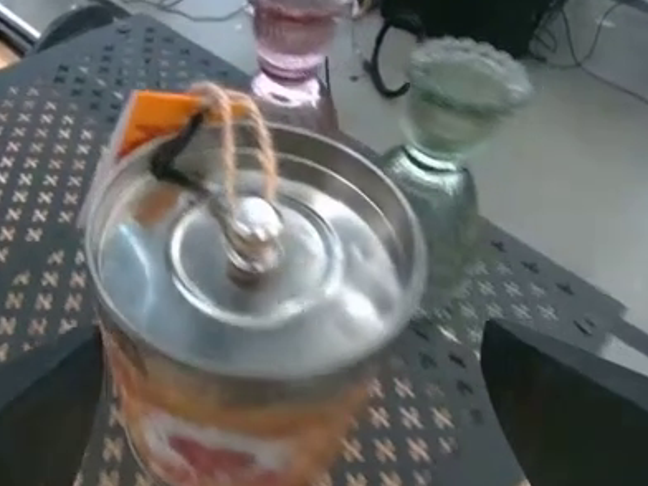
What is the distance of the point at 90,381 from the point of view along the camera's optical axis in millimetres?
91

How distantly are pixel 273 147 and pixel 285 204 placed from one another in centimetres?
1.5

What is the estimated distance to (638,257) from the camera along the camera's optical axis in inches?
68.79

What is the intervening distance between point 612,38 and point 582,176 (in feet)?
3.294

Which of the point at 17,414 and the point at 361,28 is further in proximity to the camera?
the point at 361,28

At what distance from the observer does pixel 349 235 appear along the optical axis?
0.130m

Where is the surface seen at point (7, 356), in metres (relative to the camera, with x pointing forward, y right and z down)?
(0.179, -0.114, 0.041)

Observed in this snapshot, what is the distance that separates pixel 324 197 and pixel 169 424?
0.066m

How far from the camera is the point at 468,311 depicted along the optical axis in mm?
231

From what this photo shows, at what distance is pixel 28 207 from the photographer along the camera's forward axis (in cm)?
22.3

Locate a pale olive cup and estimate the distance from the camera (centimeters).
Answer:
(450, 101), 17.1 centimeters

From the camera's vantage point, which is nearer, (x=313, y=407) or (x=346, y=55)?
(x=313, y=407)

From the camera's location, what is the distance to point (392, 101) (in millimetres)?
2072

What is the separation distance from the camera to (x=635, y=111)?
7.466 ft

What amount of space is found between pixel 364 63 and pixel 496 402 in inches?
88.42

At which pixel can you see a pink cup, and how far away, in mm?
(293, 23), 194 mm

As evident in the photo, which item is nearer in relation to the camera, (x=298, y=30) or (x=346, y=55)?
(x=298, y=30)

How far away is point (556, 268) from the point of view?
256mm

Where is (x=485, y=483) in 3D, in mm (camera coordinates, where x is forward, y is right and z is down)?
(185, 52, 80)
